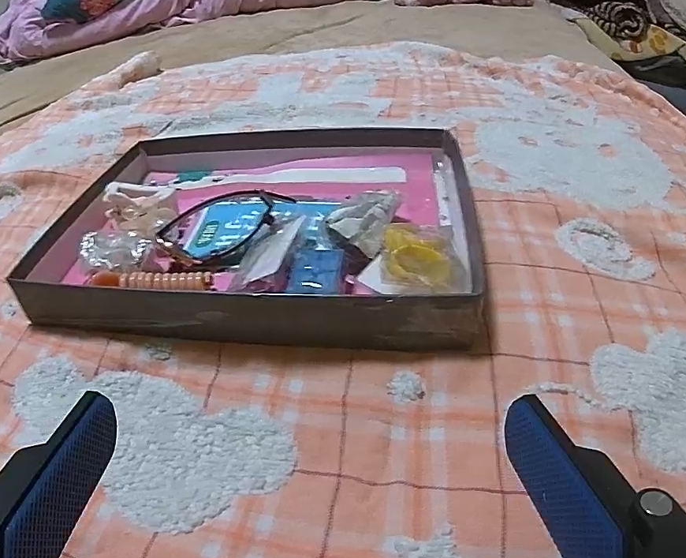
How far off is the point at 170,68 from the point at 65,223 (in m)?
0.67

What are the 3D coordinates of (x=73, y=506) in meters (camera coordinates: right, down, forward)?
(-0.055, 0.048, 0.081)

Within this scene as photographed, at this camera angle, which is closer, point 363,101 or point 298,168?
point 298,168

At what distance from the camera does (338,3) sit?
1.37 meters

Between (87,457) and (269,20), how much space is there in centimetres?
136.3

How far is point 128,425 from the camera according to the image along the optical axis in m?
0.24

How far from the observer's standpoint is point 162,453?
225 mm

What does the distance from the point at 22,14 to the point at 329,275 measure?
5.883 ft

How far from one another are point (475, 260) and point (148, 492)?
0.699 ft

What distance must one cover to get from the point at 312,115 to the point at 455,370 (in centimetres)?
40.0

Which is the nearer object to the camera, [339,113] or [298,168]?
[298,168]

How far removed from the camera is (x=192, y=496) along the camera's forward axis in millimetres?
206

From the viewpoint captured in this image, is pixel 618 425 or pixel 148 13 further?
pixel 148 13

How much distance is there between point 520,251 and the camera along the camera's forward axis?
1.048 ft

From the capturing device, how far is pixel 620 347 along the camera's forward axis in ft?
0.80

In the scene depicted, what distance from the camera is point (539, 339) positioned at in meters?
0.26

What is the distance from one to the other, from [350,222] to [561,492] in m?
0.24

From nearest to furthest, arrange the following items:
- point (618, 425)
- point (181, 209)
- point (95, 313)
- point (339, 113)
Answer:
point (618, 425) → point (95, 313) → point (181, 209) → point (339, 113)

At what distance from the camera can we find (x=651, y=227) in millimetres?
332

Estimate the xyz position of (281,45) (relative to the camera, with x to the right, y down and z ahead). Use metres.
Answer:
(-0.123, -0.481, 0.912)

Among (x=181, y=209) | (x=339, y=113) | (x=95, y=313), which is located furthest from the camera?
(x=339, y=113)

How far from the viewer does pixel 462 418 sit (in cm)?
22.8

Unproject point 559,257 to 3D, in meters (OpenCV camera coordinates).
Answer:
(0.150, -0.014, 0.312)
